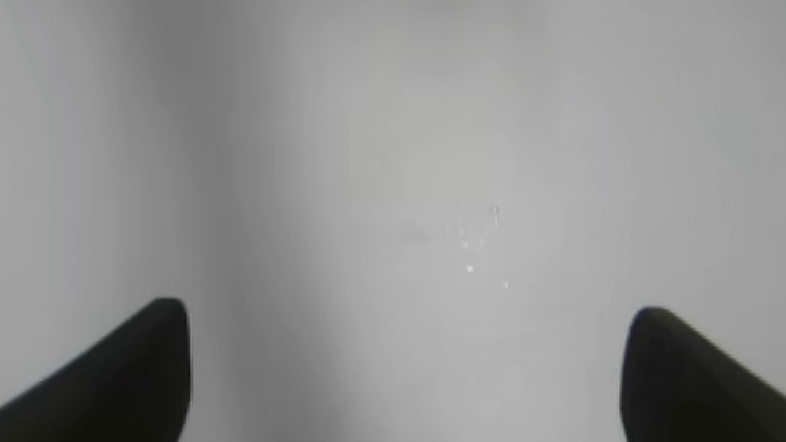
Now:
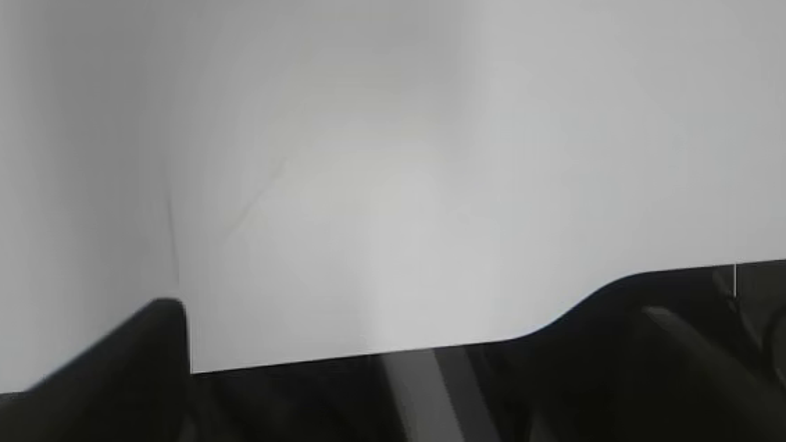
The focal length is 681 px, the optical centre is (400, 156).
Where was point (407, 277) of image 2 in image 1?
out of view
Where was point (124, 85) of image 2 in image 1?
[247, 388]
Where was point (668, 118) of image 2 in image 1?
hidden
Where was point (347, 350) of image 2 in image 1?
out of view
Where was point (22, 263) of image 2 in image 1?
out of view
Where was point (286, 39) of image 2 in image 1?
[382, 347]
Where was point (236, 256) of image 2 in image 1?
out of view
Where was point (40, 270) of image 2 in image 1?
out of view
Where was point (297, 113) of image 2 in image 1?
[391, 404]
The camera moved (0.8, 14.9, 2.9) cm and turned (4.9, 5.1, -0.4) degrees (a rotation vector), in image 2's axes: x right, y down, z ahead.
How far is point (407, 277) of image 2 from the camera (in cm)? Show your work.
Match in image 1: out of view, so can't triangulate
Depth by eye: about 27.3 cm
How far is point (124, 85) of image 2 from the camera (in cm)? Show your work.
Match in image 1: (247, 388)
Lens distortion: small
With the camera's turn undone = (247, 388) rotated by (-4.9, -5.1, 0.4) degrees = (173, 461)
Parallax in y = 461 - 85 = 376 px
Pixels from centre = 461 - 156 = 305 px
Depth = (focal length * move down - pixels from centre * move ahead) / parallax = (681 * 14.9 - 305 * 2.9) / 376 = (10146.9 - 884.5) / 376 = 9262.4 / 376 = 24.6 cm
